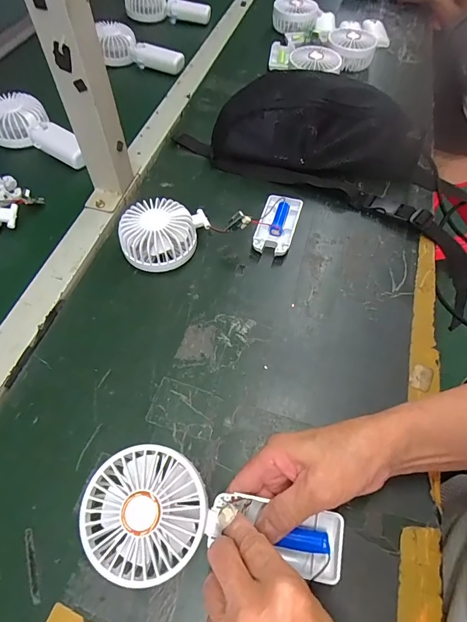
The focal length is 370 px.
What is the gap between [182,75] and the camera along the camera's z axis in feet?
2.15

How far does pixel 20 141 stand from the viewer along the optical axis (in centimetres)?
53.8

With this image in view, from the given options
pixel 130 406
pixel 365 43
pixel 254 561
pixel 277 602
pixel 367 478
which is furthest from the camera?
pixel 365 43

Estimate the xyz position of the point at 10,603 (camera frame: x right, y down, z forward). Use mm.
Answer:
(-161, 212, 266)

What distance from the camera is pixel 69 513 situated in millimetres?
299

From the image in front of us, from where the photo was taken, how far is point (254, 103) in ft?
1.53

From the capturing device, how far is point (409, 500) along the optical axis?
0.993ft

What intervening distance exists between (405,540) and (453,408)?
0.11m

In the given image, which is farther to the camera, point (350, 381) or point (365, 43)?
point (365, 43)

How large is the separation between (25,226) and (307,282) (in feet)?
1.16

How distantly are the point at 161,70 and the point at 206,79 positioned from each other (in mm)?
104

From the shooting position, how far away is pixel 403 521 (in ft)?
0.96

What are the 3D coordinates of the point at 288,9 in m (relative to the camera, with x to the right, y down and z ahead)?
(0.106, -0.580, 0.707)

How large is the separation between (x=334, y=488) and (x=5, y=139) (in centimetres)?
62.4

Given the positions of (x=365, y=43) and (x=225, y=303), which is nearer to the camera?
(x=225, y=303)

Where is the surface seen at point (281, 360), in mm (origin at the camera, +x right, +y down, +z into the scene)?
(48, 50, 370)

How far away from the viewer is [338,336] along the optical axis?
0.38m

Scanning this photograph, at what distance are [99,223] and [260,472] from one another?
0.35 metres

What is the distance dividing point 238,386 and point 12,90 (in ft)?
1.84

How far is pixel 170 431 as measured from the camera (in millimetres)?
333

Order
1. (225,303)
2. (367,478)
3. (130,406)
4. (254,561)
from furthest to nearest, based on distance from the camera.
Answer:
1. (225,303)
2. (130,406)
3. (367,478)
4. (254,561)

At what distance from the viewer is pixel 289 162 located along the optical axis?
1.645ft

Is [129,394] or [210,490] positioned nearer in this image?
[210,490]
